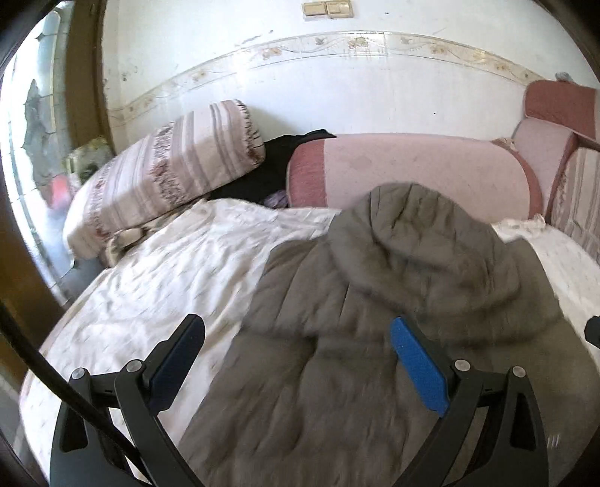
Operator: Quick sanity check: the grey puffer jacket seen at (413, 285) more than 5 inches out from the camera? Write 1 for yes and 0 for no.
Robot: 1
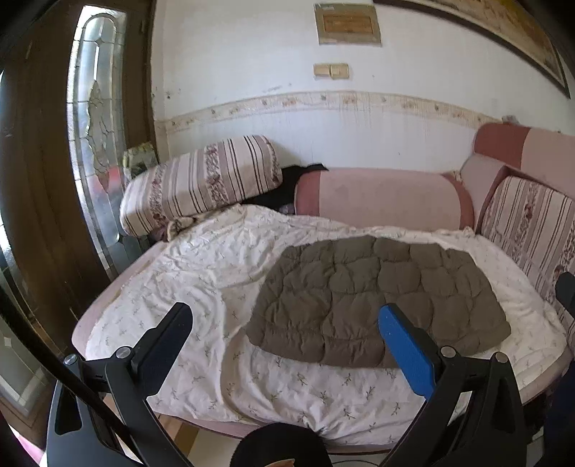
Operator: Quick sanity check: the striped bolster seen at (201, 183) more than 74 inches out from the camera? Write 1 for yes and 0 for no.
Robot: 0
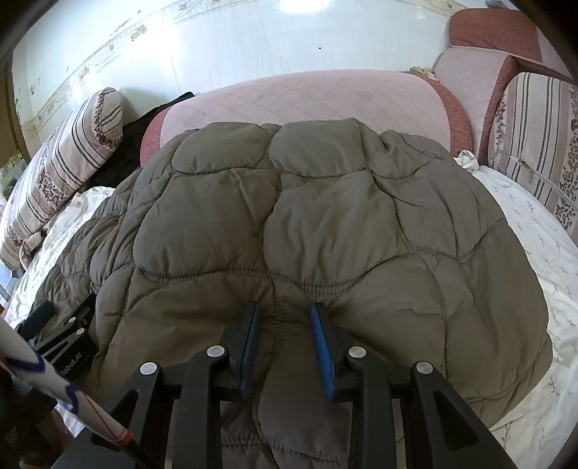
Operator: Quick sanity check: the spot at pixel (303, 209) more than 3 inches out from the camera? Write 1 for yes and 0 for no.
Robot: 1
